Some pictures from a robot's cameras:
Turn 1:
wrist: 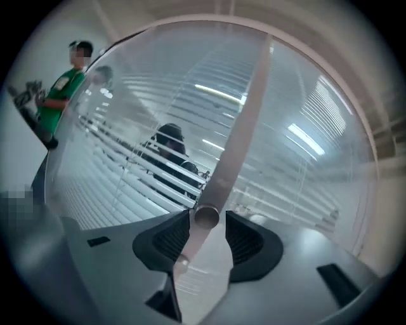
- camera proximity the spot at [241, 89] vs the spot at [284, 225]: the spot at [284, 225]
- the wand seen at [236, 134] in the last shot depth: 12.7 cm
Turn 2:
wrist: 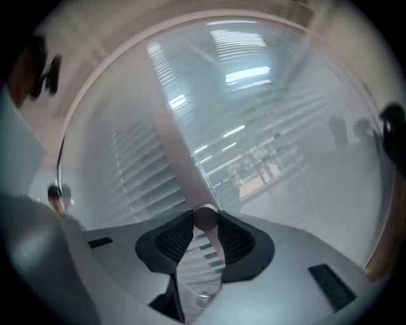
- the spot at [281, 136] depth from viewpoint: 12.0 cm
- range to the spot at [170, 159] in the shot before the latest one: 14.2 cm
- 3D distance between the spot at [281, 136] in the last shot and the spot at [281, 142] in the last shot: 0.9 cm
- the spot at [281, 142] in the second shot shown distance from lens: 11.9 cm
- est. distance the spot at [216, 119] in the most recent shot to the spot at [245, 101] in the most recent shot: 6.0 cm
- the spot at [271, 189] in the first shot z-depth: 12.0 cm
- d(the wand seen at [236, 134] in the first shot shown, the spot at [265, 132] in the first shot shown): 5.1 cm
